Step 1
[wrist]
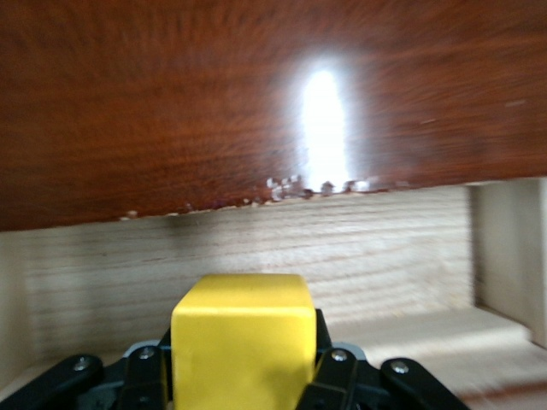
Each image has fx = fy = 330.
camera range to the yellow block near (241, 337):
11 centimeters
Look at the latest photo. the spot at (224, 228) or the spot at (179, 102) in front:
the spot at (179, 102)
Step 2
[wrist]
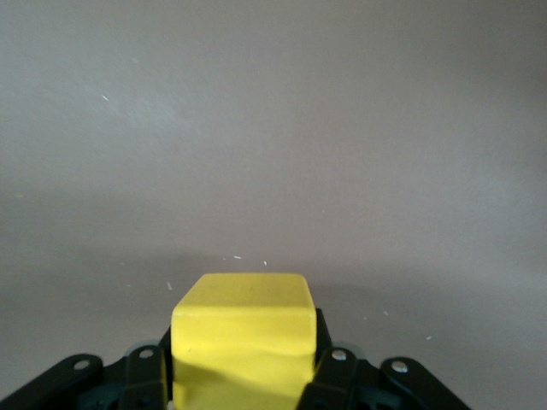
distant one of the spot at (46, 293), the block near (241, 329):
the spot at (46, 293)
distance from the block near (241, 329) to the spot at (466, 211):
20 centimeters
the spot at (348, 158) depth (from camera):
23 centimeters
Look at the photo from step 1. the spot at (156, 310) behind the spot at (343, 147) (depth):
8 centimeters
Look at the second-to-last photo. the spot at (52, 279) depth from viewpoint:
20 centimeters
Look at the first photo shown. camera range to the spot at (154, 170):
13 centimeters
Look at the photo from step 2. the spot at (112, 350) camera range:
25 centimeters
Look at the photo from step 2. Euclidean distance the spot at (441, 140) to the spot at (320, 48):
11 centimeters
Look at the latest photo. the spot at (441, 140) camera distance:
23 centimeters
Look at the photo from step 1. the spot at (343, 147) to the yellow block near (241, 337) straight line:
8 centimeters
